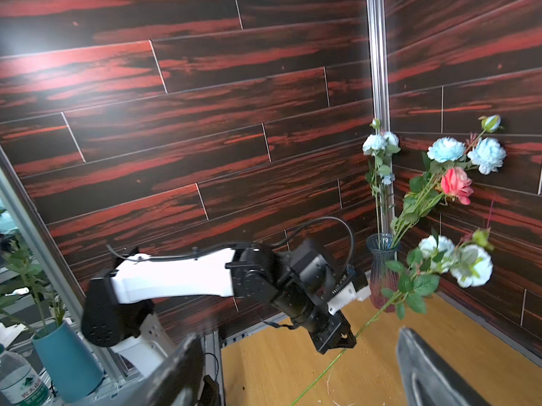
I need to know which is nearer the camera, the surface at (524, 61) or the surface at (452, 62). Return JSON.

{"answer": "surface at (524, 61)"}

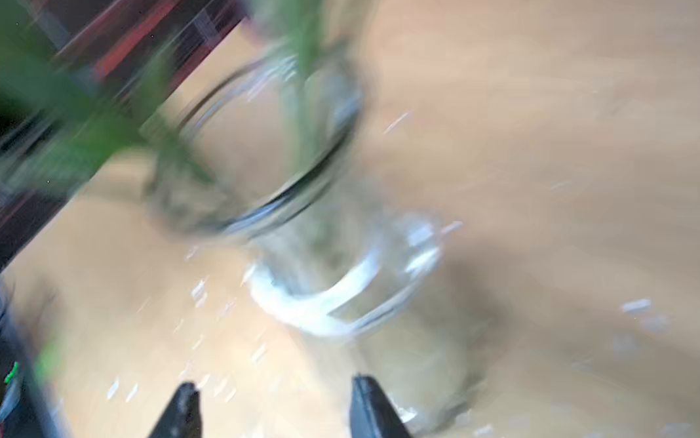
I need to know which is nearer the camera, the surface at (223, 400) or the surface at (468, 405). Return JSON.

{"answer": "surface at (468, 405)"}

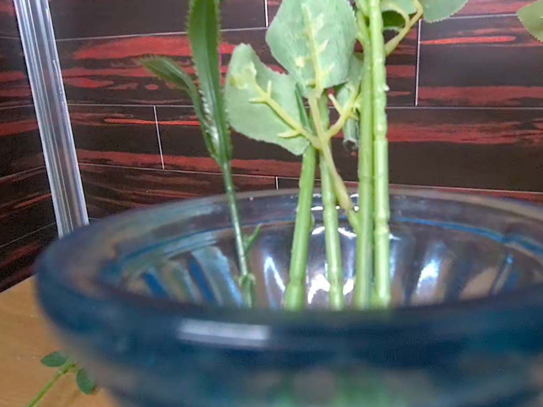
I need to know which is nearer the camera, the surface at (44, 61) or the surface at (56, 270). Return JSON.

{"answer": "surface at (56, 270)"}

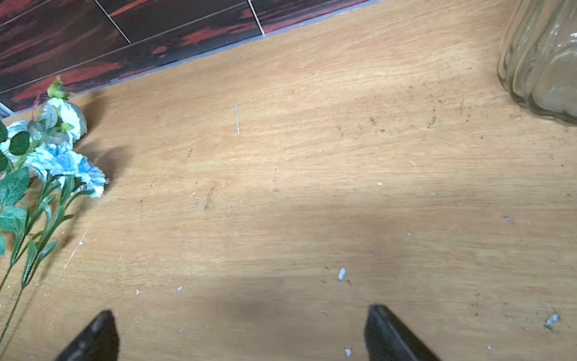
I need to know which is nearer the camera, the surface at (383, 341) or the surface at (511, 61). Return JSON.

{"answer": "surface at (383, 341)"}

